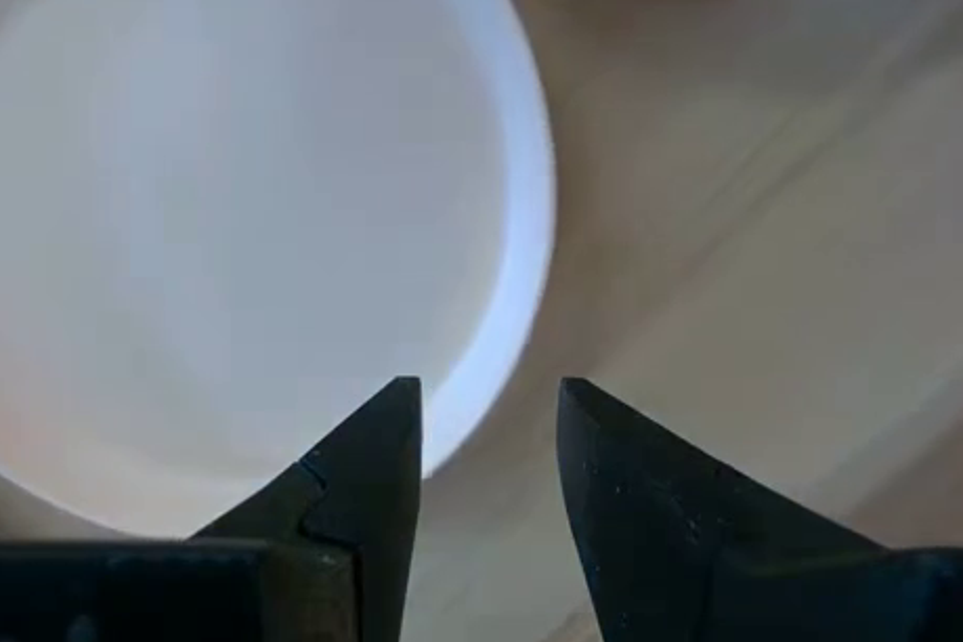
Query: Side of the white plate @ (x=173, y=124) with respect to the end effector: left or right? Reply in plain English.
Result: To line up with the white plate, the gripper must shift left.
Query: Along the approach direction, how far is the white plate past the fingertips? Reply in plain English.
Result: The white plate lies ahead of the gripper tips, along the gripper axis, by 9 cm.
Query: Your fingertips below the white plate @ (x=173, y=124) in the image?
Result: Yes.
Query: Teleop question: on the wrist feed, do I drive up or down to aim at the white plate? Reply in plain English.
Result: To face the white plate head-on, the arm should shift in its camera frame up.
